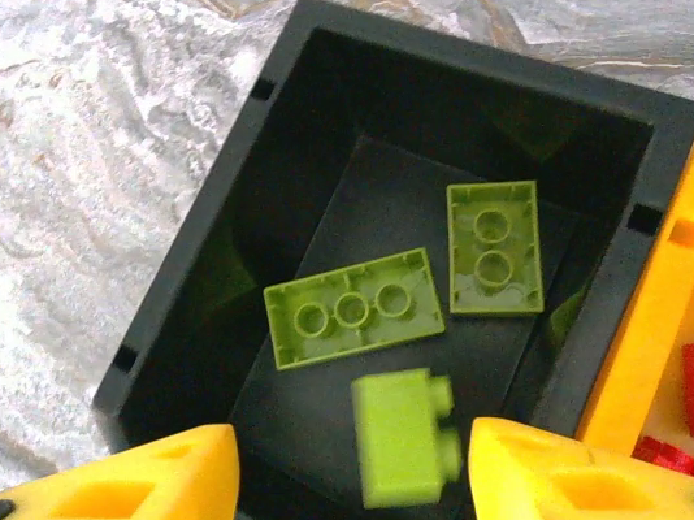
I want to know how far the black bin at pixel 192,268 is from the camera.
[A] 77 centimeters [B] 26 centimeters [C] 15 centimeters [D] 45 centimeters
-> [C] 15 centimeters
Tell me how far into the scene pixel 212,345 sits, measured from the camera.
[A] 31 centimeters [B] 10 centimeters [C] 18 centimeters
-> [C] 18 centimeters
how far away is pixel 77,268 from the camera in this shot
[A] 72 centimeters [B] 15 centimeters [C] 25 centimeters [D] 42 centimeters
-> [C] 25 centimeters
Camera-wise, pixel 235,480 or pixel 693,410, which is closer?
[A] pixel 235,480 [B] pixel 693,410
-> [A] pixel 235,480
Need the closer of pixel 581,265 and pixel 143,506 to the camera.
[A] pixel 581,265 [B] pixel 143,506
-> [B] pixel 143,506
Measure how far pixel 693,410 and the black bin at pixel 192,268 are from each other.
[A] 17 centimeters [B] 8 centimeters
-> [A] 17 centimeters
